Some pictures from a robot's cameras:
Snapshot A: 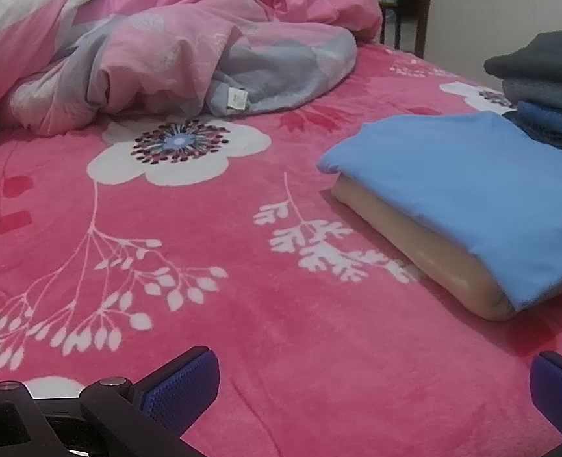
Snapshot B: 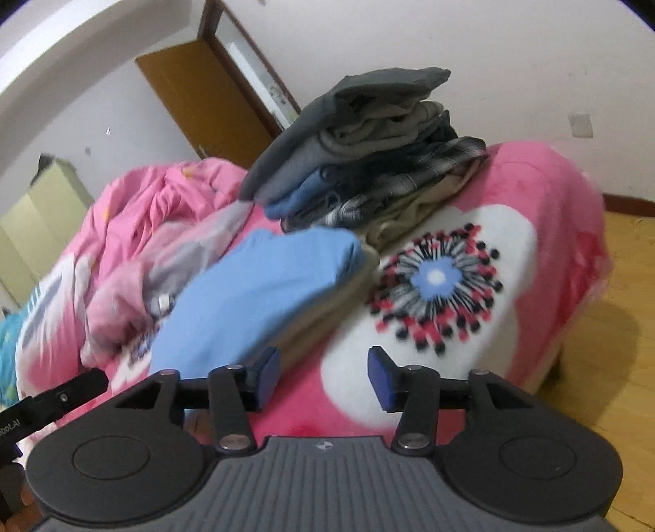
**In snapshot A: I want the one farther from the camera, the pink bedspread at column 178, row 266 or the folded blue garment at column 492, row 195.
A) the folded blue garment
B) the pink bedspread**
B

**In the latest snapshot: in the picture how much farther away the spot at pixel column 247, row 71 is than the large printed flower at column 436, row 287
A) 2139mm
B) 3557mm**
A

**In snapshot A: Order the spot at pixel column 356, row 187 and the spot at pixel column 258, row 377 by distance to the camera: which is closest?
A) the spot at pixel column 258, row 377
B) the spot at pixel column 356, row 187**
A

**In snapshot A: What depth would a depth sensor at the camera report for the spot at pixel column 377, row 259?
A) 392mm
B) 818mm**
A

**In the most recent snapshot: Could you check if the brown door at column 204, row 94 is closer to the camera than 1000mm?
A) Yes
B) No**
B

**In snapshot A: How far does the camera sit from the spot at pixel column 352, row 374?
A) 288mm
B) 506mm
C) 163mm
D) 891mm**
A

